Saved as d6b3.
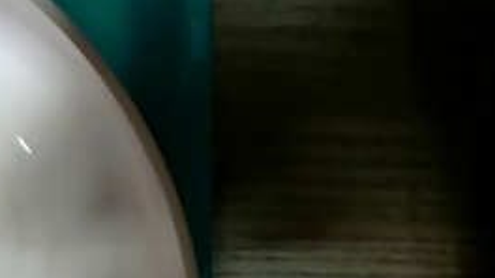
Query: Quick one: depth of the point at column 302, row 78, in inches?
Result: 4.8 in
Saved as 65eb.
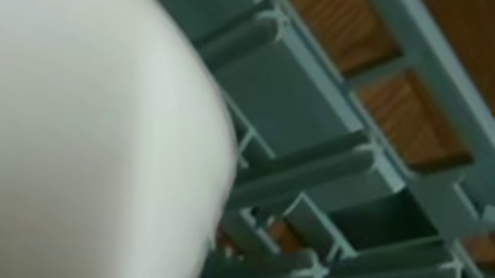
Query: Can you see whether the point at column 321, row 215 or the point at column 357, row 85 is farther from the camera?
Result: The point at column 321, row 215
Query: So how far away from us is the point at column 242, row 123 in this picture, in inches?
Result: 10.5 in
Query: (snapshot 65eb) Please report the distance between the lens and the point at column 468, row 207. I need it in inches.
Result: 10.4 in
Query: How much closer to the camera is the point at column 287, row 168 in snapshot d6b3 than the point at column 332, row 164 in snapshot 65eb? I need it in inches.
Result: 3.1 in
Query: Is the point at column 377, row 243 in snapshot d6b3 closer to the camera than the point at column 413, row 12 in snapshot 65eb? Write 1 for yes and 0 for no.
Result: 1
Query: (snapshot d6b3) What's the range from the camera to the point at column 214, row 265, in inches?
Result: 4.9 in
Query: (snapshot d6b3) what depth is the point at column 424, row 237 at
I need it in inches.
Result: 5.0 in
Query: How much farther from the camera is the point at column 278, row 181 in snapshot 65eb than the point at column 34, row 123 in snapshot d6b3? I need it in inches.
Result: 4.2 in
